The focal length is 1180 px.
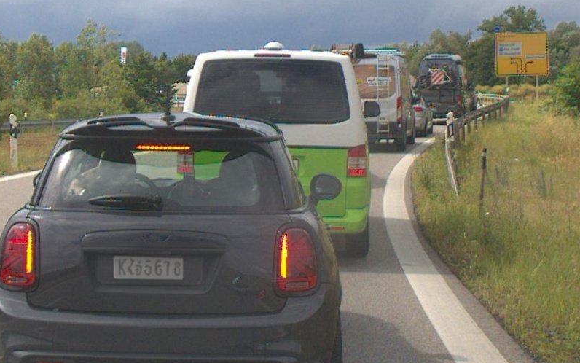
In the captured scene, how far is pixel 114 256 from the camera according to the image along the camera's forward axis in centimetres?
533

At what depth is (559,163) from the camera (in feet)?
75.0

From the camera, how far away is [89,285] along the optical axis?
5.22 metres

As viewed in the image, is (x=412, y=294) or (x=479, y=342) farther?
(x=412, y=294)

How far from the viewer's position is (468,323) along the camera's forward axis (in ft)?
26.9

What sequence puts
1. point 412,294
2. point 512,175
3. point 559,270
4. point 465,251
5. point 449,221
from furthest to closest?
point 512,175 → point 449,221 → point 465,251 → point 559,270 → point 412,294

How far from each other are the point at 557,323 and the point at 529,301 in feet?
0.89

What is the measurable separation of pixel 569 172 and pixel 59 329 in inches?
735

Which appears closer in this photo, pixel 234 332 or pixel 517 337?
pixel 234 332

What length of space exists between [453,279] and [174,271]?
17.3 feet

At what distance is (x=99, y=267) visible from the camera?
521cm

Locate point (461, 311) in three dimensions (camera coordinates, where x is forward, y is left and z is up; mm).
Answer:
(8728, -1235, -891)

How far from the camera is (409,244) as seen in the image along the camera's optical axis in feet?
41.1

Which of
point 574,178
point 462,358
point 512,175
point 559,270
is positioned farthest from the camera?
point 512,175

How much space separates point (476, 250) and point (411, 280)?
2055 mm

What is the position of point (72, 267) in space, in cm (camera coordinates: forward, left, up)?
(522, 97, -37)

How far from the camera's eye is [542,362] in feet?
23.7

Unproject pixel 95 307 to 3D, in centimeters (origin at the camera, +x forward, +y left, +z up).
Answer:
(531, 88, -54)

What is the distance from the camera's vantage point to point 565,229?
44.1 feet

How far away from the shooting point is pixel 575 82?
70.8 m

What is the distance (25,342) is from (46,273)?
385 mm

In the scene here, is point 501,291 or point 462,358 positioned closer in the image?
point 462,358

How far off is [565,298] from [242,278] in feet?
13.8
